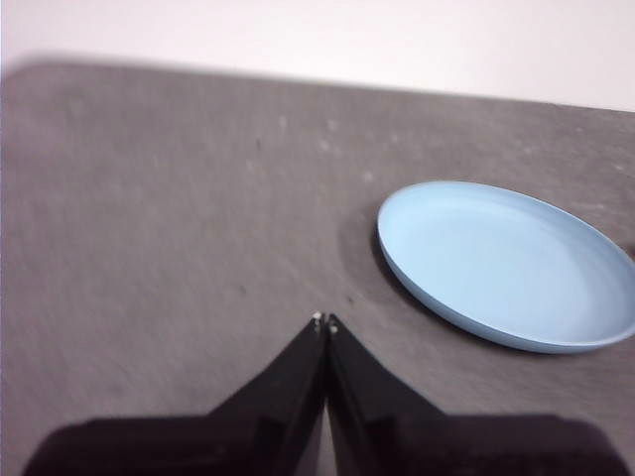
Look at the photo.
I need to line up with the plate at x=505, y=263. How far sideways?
146 millimetres to the right.
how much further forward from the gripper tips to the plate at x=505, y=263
Approximately 222 millimetres.
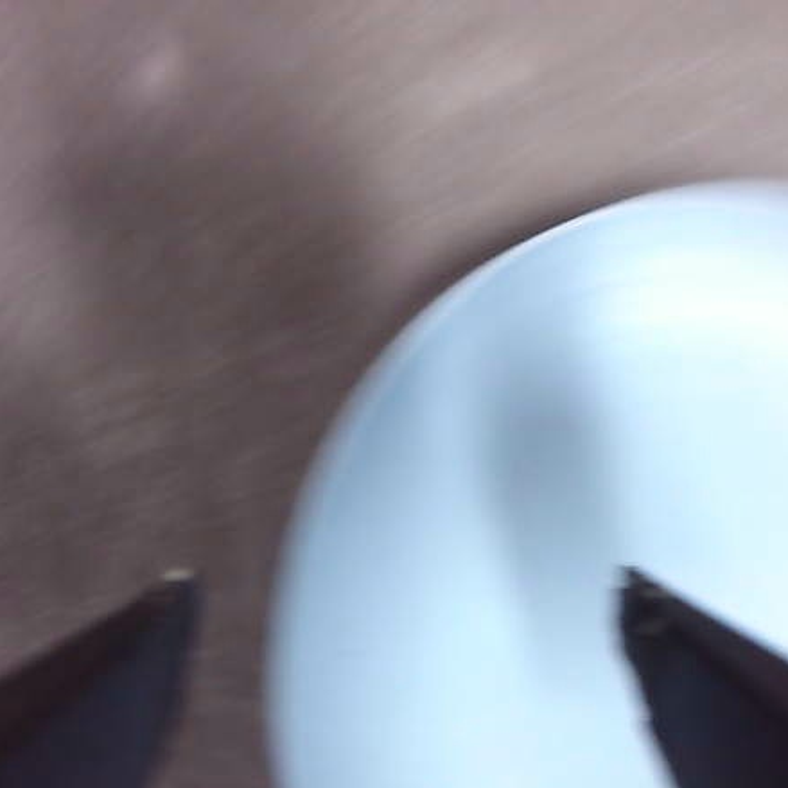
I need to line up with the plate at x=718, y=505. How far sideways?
80 millimetres to the right.
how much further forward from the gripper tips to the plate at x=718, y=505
Approximately 77 millimetres.
